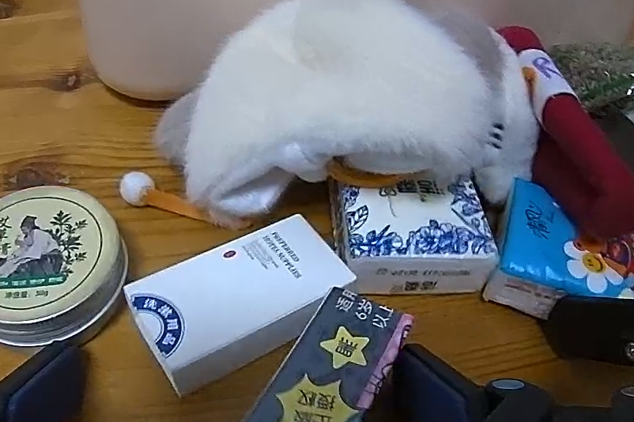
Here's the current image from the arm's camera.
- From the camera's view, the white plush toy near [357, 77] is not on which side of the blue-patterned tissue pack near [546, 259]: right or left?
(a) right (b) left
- (a)
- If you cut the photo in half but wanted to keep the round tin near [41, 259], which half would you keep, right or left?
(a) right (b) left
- (b)
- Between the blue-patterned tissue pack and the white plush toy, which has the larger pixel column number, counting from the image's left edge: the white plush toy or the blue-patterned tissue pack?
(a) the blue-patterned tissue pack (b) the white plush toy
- (a)
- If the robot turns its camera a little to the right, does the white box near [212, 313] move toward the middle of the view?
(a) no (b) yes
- (a)
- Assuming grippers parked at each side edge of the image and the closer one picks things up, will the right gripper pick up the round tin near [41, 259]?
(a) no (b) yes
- (a)
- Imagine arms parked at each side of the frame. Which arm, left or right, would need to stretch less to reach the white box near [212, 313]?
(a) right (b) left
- (b)
